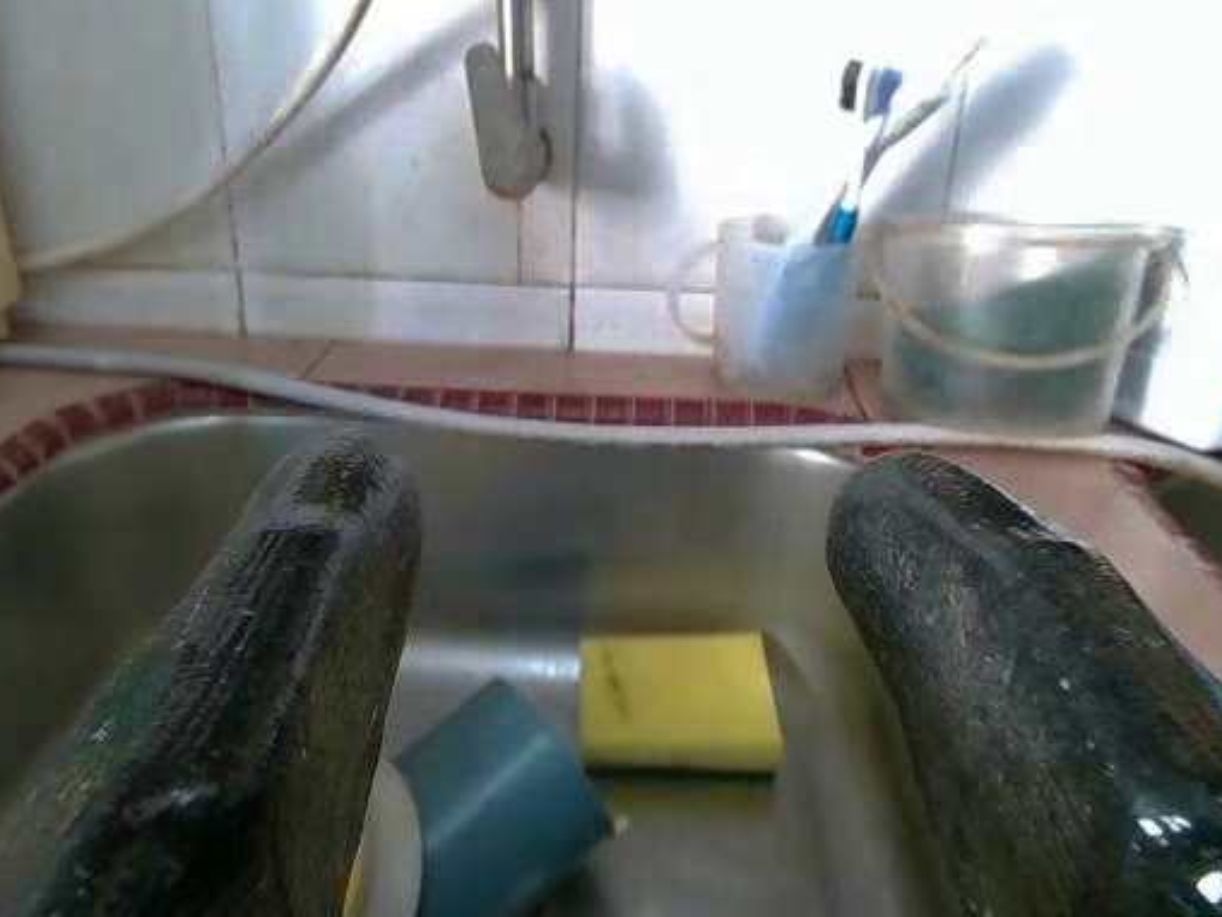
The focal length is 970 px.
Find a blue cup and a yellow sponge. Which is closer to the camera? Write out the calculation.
Blue cup: pixel (511, 807), depth ≈ 36.8 cm
Yellow sponge: pixel (669, 703), depth ≈ 46.3 cm
Comparison: 36.8 < 46.3
Closer to the camera: blue cup
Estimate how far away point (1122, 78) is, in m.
0.461
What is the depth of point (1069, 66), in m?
0.460
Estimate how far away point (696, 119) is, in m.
0.486
